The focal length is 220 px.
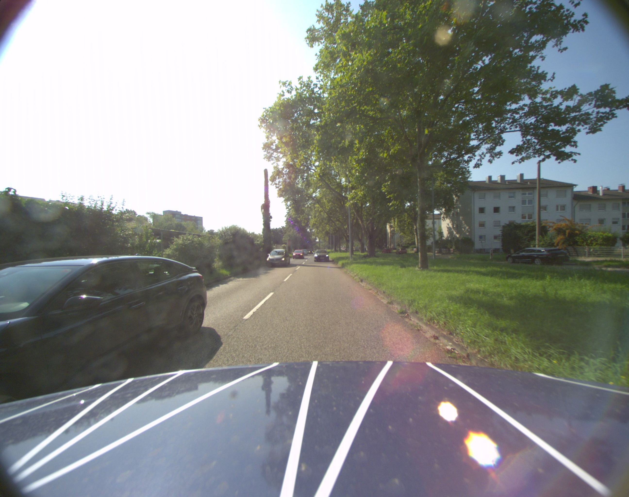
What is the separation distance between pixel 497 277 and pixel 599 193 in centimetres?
6223

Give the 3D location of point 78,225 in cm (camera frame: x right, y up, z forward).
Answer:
(-603, 64, 561)

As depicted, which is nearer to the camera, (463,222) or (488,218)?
(488,218)

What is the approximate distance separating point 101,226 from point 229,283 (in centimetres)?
578

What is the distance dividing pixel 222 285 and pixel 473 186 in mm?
50454

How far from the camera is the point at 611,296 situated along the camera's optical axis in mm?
4546

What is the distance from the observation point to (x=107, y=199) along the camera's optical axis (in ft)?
22.2

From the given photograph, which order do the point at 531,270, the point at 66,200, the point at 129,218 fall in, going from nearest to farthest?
the point at 66,200 < the point at 129,218 < the point at 531,270

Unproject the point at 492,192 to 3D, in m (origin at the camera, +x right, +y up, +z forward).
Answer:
(34.59, 11.49, 43.11)

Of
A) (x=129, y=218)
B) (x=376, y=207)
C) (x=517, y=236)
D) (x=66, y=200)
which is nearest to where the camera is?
(x=66, y=200)

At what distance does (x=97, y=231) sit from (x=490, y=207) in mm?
55261

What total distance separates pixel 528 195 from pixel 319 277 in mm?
53025

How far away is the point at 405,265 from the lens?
1240cm

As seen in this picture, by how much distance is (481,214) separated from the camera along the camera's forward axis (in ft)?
142

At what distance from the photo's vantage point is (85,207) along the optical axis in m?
6.26

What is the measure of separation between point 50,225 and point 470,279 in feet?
37.8

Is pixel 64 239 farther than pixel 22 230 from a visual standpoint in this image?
Yes

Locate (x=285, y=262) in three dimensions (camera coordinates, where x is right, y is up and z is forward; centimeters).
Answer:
(-269, -100, 1954)

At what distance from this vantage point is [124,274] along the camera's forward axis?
2.98 m

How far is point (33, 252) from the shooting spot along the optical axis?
478 cm

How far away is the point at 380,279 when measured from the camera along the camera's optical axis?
8.13 m

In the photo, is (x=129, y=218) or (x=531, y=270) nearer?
(x=129, y=218)

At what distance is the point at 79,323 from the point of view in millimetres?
2008
